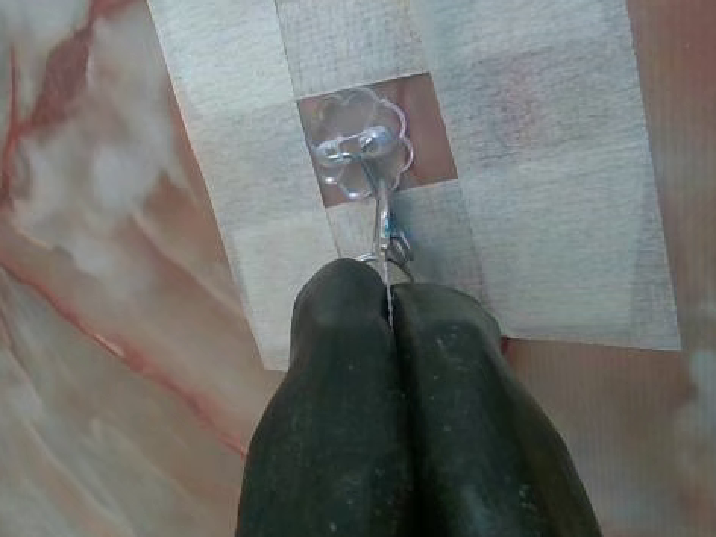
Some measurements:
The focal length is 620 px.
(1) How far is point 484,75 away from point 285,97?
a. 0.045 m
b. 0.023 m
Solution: a
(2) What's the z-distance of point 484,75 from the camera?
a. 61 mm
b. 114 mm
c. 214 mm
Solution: b
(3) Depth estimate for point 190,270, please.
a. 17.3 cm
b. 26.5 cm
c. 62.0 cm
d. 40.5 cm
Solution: a
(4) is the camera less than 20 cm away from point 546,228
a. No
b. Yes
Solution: b
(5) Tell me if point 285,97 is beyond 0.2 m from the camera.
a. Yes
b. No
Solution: b
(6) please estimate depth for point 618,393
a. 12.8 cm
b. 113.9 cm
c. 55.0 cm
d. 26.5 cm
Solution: a
